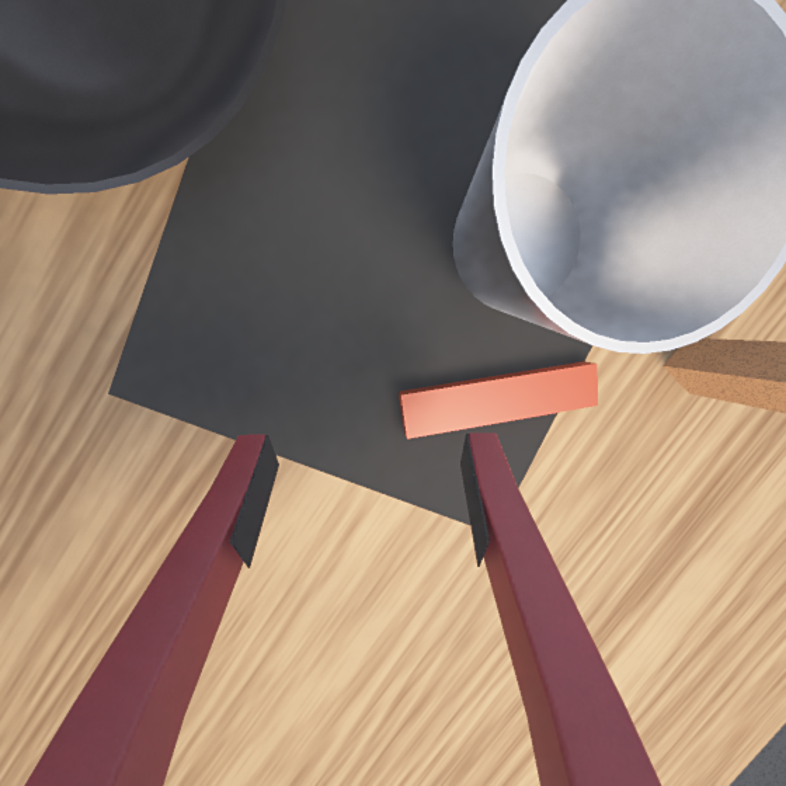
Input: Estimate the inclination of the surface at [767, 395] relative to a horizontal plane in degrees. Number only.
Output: 90
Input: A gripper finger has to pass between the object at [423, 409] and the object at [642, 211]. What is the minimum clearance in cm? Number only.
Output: 2.8
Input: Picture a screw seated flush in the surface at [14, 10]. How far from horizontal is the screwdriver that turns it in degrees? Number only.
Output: 90
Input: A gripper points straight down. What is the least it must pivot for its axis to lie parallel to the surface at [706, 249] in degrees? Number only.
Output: 10
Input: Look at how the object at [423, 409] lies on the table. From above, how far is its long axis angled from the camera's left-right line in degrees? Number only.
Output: 8
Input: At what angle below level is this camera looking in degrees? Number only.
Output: 77
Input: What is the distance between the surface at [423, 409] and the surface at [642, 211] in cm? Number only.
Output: 11.8
